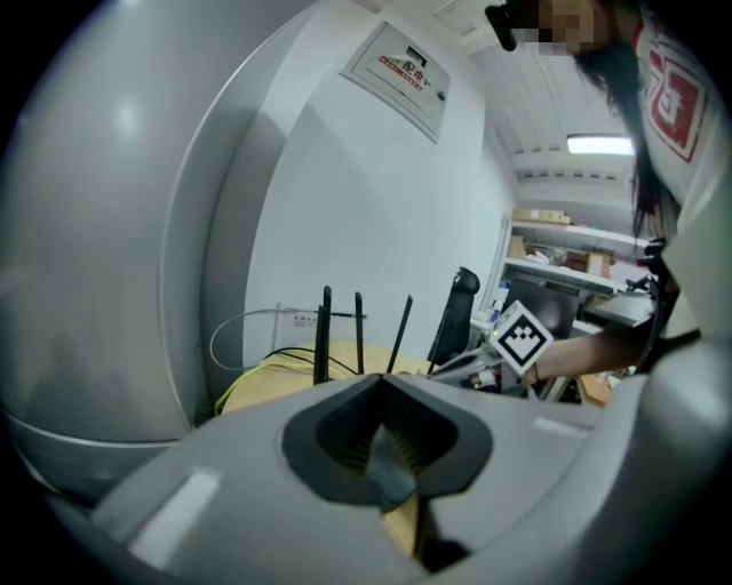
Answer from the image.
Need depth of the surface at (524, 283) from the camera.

The distance between the lens and the surface at (524, 283) is 47.1 in.

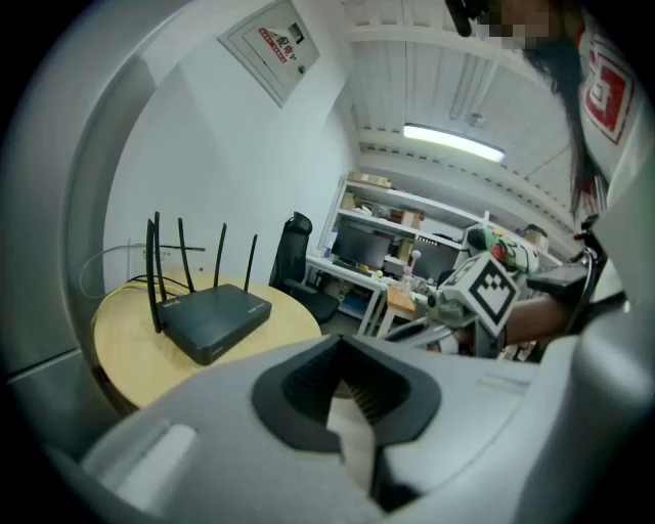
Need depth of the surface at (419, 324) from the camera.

The distance between the lens and the surface at (419, 324) is 7.2 in.

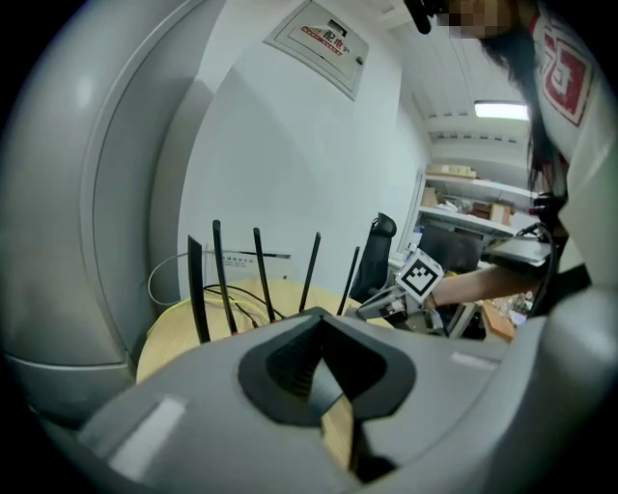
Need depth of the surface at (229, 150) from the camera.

The distance between the lens and the surface at (229, 150) is 13.9 in.

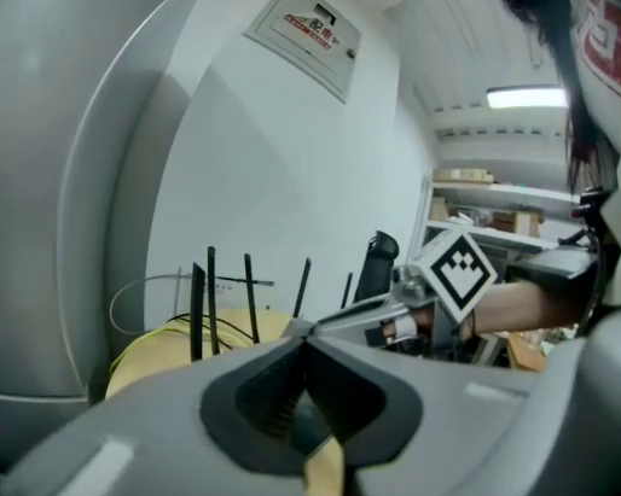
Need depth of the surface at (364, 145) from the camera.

The distance between the lens and the surface at (364, 145) is 29.1 in.

